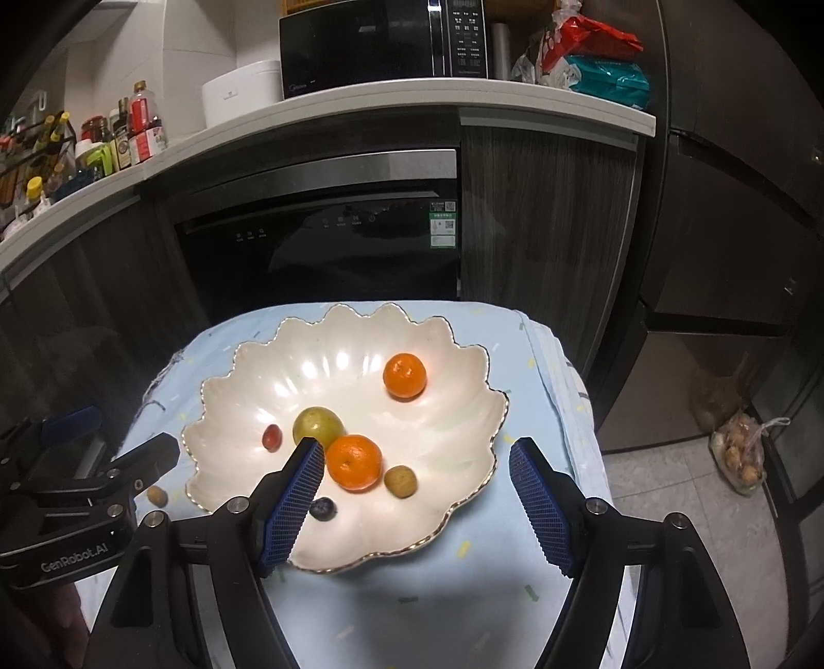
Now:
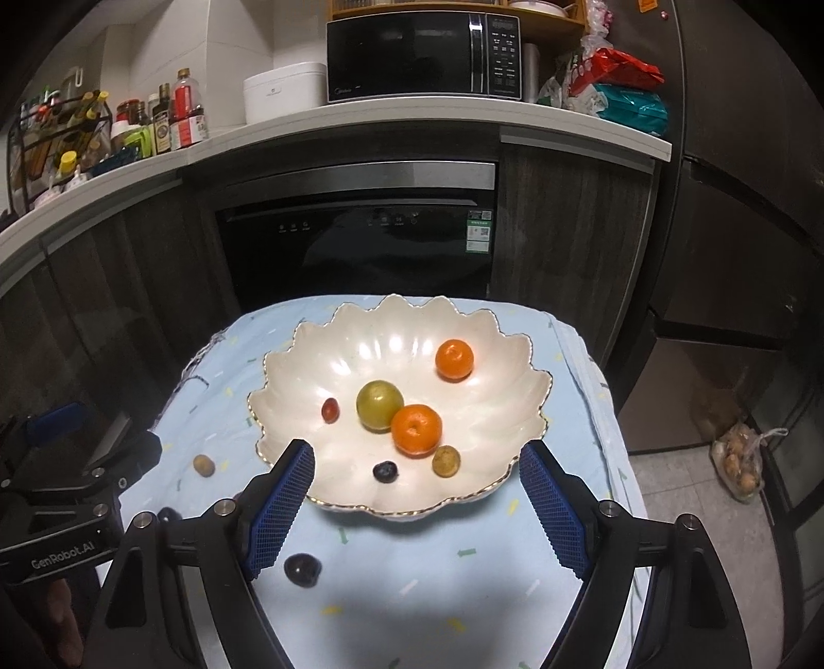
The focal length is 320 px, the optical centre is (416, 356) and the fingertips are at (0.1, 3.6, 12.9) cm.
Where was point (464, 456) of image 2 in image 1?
[419, 483]
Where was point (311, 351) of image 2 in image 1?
[252, 373]
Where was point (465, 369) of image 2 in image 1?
[415, 387]
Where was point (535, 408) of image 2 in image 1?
[488, 438]
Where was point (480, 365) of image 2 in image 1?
[434, 381]
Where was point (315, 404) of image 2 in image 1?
[256, 432]
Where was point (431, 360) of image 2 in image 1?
[380, 377]
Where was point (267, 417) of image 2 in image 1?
[203, 450]
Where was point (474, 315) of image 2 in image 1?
[426, 323]
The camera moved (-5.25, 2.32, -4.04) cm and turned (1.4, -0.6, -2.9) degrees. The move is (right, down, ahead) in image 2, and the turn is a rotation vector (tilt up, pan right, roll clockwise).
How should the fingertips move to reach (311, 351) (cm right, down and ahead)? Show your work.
In image 1: (252, 373)
Lens distortion: too large to triangulate
Depth by eye ≈ 35.6 cm
Right of the camera ≈ -12.1 cm
Down from the camera ≈ -0.6 cm
Offset = (right, down, depth) - fingertips = (-12.1, -0.6, 35.6) - (0.1, 3.6, 12.9) = (-12.2, -4.2, 22.7) cm
Between the fingers? no
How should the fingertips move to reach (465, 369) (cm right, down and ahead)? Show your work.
In image 1: (415, 387)
Lens distortion: small
With the camera's turn undone = (415, 387) rotated by (-1.4, 0.6, 2.9) degrees = (417, 395)
Shift in x = 417 - 465 = -48 px
Pixels from centre = 417 - 416 = 1 px
Depth = (focal length · move right - pixels from centre · move ahead) / shift = (320 · (-5.25) - 1 · (-4.04)) / (-48) = (-1680 - (-4.04)) / (-48) = -1675.96 / (-48) = 34.9 cm
Right of the camera = (x - centre x) · depth / focal length = (465 - 416) · 34.9 / 320 = 5.3 cm
Down from the camera = (y - centre y) · depth / focal length = (369 - 356) · 34.9 / 320 = 1.4 cm
Offset = (right, down, depth) - fingertips = (5.3, 1.4, 34.9) - (0.1, 3.6, 12.9) = (5.2, -2.2, 22.0) cm
Between the fingers? no
